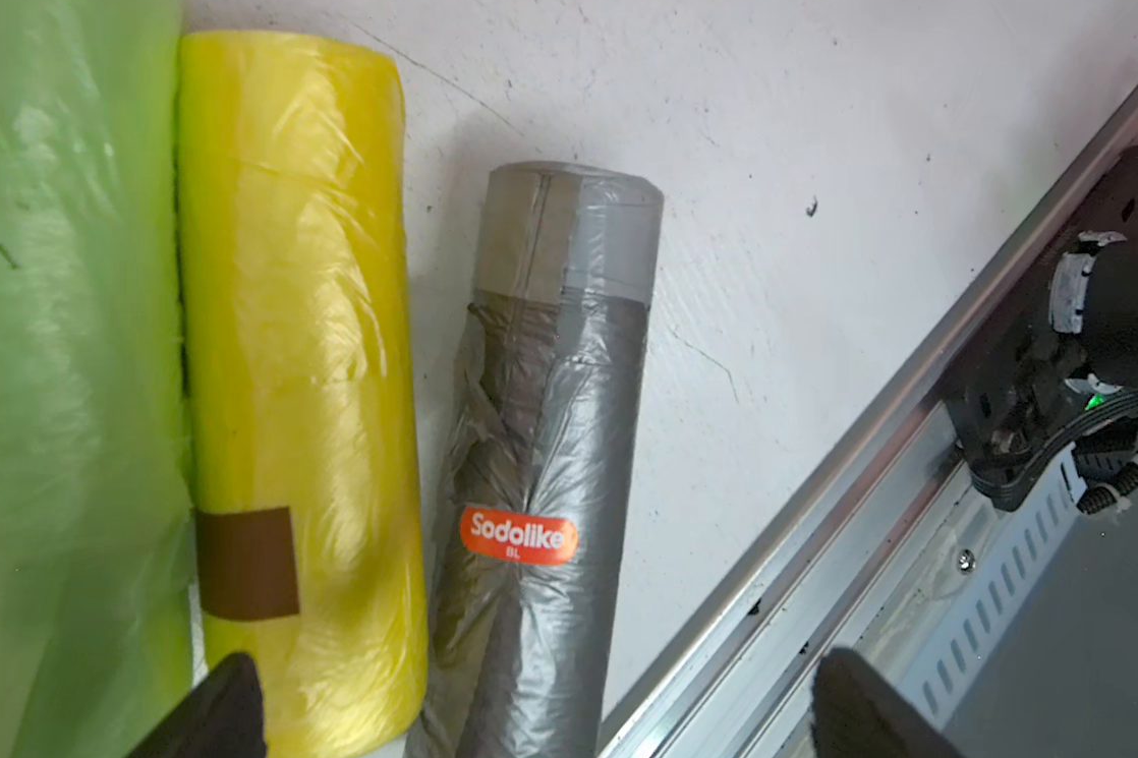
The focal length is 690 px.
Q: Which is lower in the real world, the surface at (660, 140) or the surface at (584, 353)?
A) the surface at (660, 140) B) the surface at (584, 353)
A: A) the surface at (660, 140)
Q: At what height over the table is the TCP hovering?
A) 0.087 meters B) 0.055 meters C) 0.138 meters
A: A) 0.087 meters
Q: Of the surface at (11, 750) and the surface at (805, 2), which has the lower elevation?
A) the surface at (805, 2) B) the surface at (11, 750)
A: A) the surface at (805, 2)
